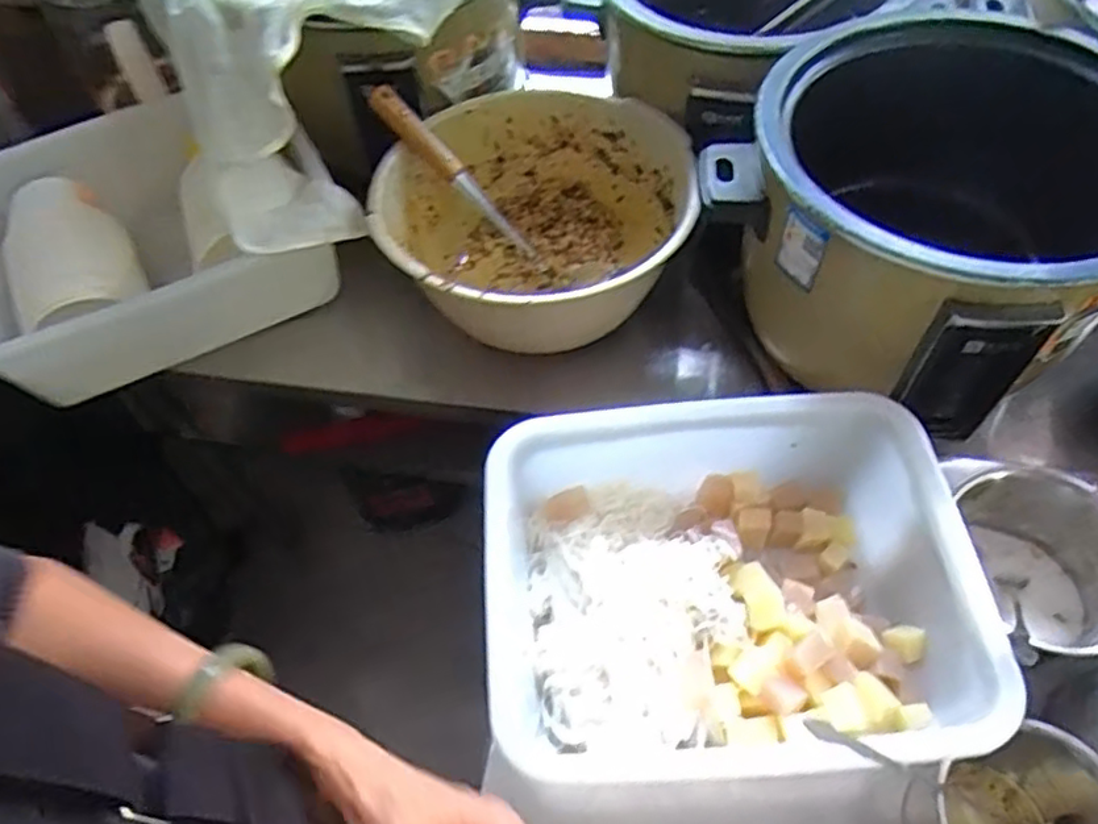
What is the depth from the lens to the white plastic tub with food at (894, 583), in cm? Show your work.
Opposite edges: (483, 603), (996, 606)
True size across the view ≈ 38.6 cm
Size in pixels = sqrt((996 - 483)^2 + (606 - 603)^2) = 513 px
Focal length ≈ 740 px
Distance from the camera = focal length * true size / size in pixels = 740 * 38.6 / 513 = 55.7 cm
